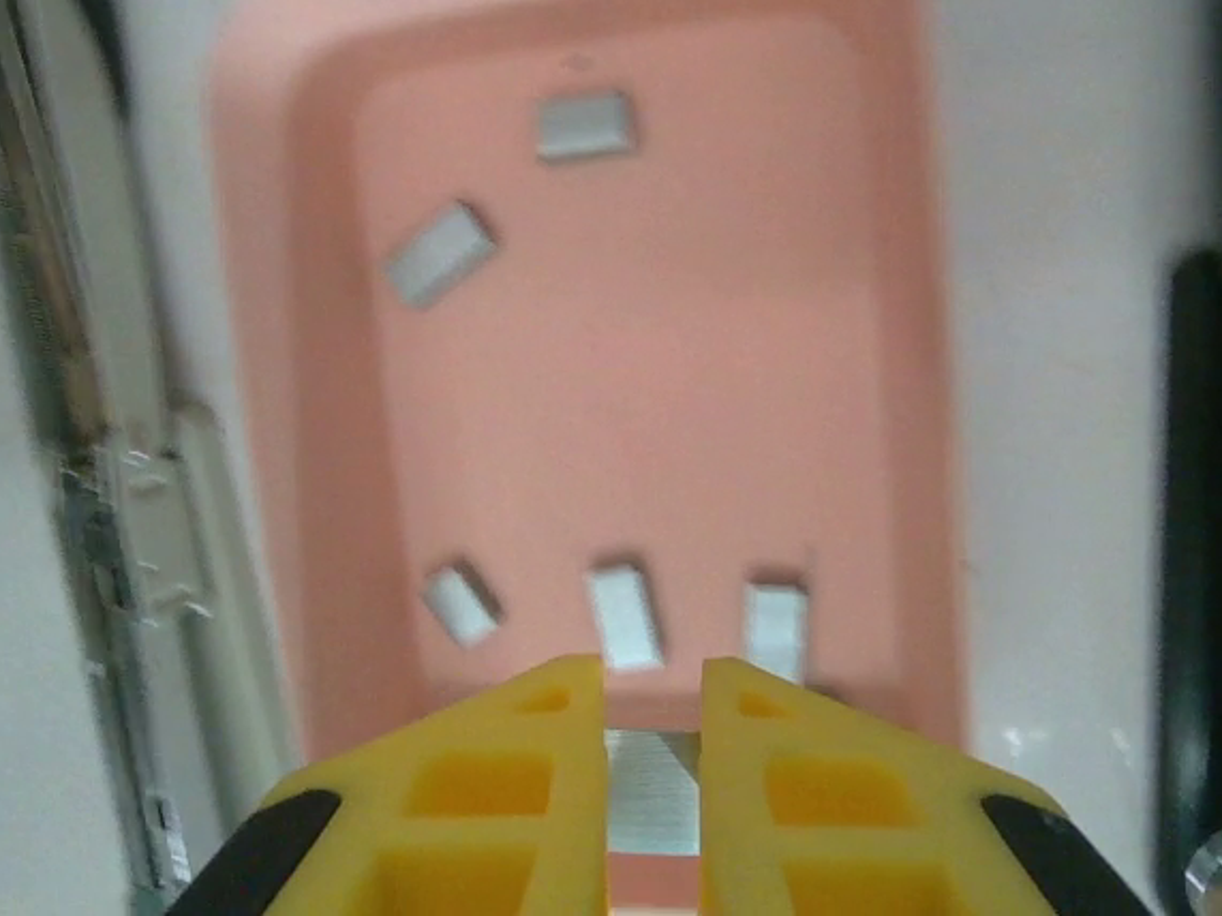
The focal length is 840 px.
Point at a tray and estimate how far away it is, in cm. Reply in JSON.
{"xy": [257, 317], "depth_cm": 16.6}
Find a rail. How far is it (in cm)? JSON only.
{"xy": [95, 491], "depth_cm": 19.0}
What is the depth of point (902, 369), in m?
0.179
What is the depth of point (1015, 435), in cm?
17.9
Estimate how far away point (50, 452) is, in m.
0.191
